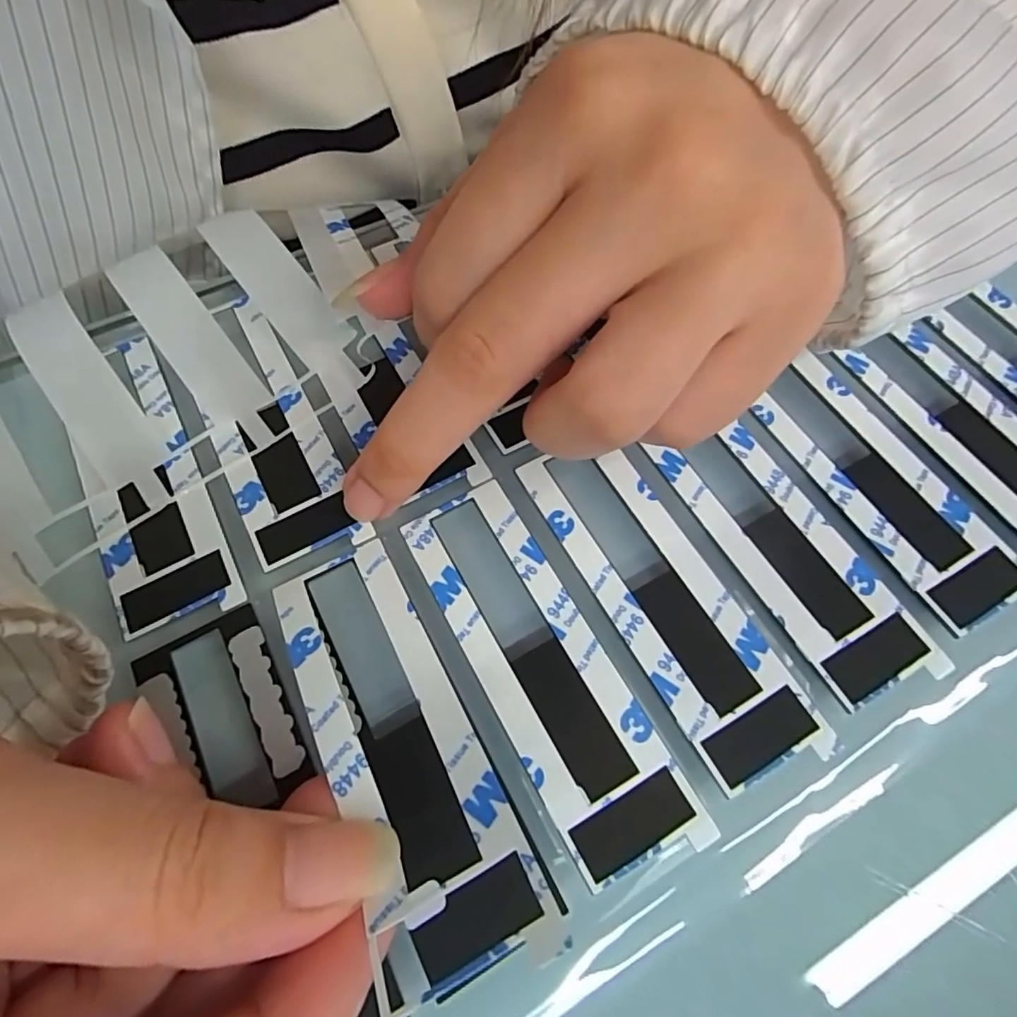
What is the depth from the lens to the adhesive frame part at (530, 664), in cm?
12.4
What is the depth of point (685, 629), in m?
0.127
